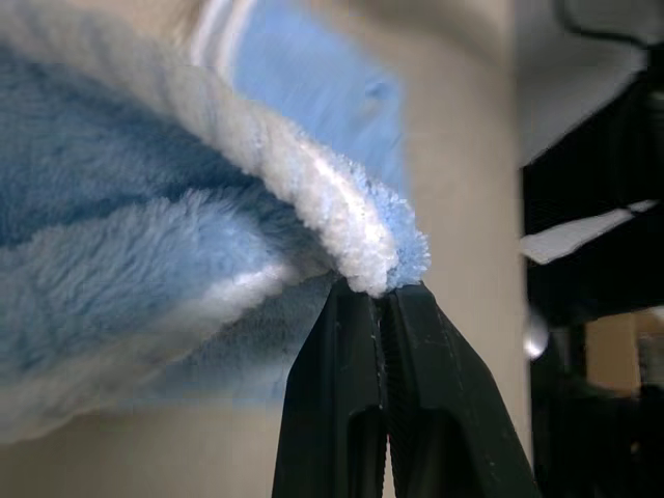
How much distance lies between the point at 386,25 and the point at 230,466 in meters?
0.30

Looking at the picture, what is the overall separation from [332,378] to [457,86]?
311 mm

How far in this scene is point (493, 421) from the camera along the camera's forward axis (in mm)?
60

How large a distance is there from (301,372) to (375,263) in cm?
2.4

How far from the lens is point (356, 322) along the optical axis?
2.83 inches

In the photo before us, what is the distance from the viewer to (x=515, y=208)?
0.29 metres

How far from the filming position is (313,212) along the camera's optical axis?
72 millimetres

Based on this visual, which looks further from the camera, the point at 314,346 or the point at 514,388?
the point at 514,388

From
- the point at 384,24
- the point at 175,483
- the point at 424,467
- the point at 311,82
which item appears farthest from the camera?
the point at 384,24

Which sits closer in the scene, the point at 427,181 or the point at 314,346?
the point at 314,346

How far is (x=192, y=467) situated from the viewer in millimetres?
125

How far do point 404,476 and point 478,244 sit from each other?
21.0cm

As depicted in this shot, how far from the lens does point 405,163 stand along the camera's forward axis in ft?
0.80

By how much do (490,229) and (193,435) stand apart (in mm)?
215

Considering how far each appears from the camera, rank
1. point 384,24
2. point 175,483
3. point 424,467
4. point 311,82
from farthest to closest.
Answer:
point 384,24, point 311,82, point 175,483, point 424,467

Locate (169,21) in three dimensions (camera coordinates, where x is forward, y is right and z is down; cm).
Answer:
(19.5, -7.8, -11.1)

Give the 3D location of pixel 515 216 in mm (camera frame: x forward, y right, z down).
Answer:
(288, 129, -24)

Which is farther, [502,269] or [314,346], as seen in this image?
[502,269]

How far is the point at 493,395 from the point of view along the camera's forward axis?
0.212ft

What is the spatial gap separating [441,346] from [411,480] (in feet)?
0.07

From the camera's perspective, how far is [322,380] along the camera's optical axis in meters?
0.06

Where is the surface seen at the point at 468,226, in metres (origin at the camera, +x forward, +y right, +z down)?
(0.256, 0.086, -0.015)

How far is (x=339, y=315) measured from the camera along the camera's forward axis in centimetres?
7.3
